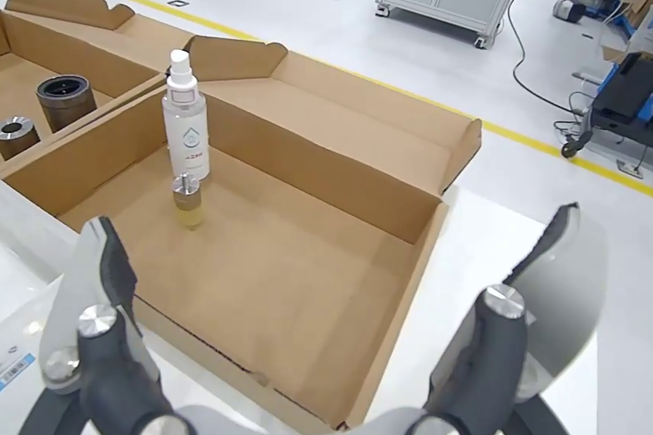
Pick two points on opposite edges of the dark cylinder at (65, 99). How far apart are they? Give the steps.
Physical size ≈ 5.1 cm
Edge pixels: (42, 109), (91, 89)
Apparent size = √((91 - 42)² + (109 - 89)²) = 53 px
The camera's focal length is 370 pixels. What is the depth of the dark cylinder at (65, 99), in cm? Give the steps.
Depth = focal length · physical size / apparent size = 370 · 5.1 / 53 = 35.6 cm
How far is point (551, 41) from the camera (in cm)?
299.9
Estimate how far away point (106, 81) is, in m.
0.486
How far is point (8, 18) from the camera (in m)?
0.506
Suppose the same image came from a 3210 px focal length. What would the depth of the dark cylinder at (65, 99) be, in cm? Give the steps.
Depth = focal length · physical size / apparent size = 3210 · 5.1 / 53 = 308.9 cm
